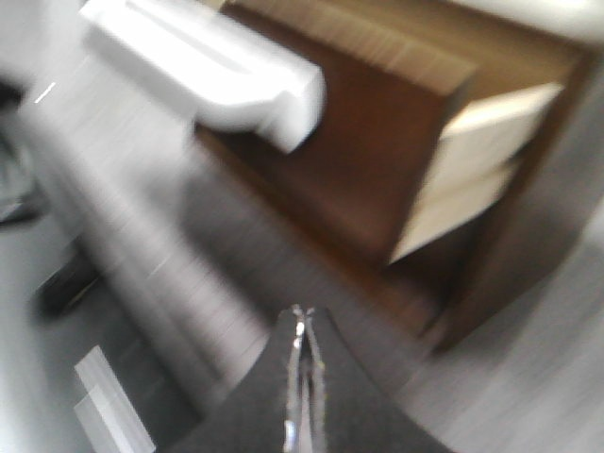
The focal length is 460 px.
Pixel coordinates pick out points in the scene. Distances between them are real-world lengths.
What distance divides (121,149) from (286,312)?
0.435 m

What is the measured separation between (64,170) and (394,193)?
0.361 m

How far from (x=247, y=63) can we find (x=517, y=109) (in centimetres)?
13.2

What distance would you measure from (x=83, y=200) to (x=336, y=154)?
0.974 ft

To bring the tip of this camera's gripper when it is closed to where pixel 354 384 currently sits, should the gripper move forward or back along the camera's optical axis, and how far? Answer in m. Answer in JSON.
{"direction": "back", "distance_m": 0.039}

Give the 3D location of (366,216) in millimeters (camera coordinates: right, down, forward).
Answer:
(27, 0, 202)

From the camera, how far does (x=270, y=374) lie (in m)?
0.081

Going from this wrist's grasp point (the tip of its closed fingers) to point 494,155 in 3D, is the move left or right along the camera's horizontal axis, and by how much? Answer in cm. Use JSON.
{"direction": "right", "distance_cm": 9.1}

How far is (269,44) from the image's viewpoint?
0.744 ft

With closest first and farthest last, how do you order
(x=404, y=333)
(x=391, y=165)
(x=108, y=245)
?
(x=391, y=165) → (x=404, y=333) → (x=108, y=245)

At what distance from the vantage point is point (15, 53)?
65.7 cm

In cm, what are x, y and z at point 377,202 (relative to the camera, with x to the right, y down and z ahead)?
(3.0, -0.6, 19.6)

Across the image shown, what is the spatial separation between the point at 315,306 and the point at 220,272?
0.078 m

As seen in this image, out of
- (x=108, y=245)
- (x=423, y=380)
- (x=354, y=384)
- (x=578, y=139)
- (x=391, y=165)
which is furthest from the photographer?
(x=108, y=245)

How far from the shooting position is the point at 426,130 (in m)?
0.173

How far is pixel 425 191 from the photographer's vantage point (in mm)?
192

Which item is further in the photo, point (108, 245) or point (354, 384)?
point (108, 245)

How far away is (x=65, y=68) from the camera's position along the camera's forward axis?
2.123 feet

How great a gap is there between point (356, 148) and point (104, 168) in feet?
1.099

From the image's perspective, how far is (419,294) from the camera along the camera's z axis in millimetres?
312

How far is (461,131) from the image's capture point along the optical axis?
0.608 feet

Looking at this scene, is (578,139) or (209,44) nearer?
(209,44)

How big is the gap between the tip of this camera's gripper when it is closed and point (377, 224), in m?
0.092

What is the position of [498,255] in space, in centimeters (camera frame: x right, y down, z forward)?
(11.9, 2.4, 28.7)

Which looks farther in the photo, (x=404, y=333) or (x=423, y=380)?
(x=404, y=333)

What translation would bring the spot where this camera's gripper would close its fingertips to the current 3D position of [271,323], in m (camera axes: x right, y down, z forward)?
(-0.025, 0.043, 0.206)

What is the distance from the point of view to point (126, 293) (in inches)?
14.94
